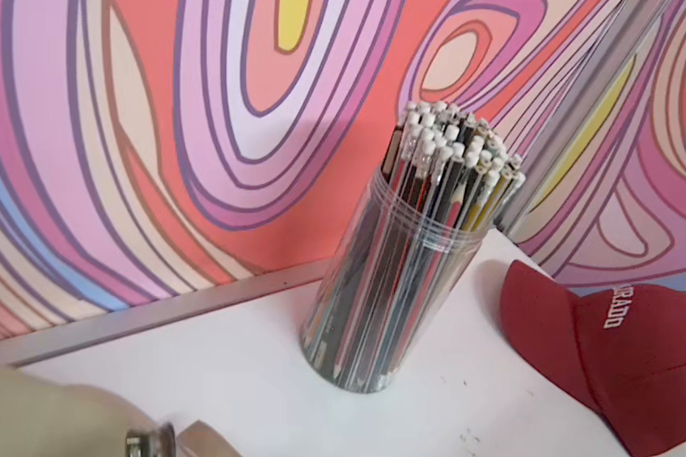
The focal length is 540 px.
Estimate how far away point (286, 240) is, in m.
0.498
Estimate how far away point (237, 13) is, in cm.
32.6
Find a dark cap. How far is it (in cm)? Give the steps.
Position in the image: (628, 347)
Edge pixels: (568, 393), (664, 288)
Size in pixels = √((664 − 568)² + (393 − 288)²) = 142 px
Physical size ≈ 13.2 cm
Distance from the camera = focal length × physical size / size in pixels = 540 × 13.2 / 142 = 50.2 cm
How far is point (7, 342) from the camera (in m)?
0.360
